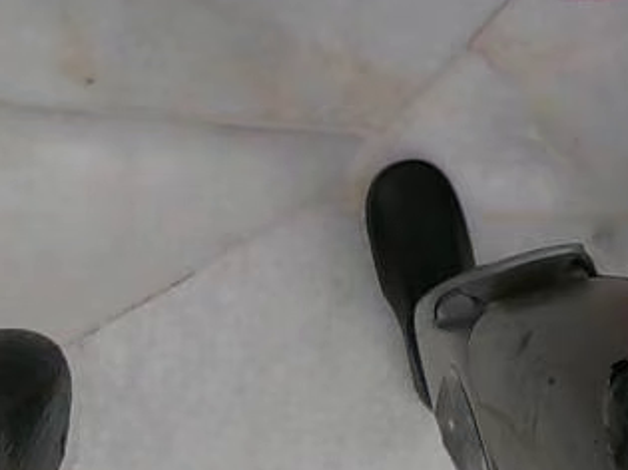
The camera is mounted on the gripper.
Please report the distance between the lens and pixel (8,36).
59.8cm.

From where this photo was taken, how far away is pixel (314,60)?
60.6cm.

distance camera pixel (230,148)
61.0cm.

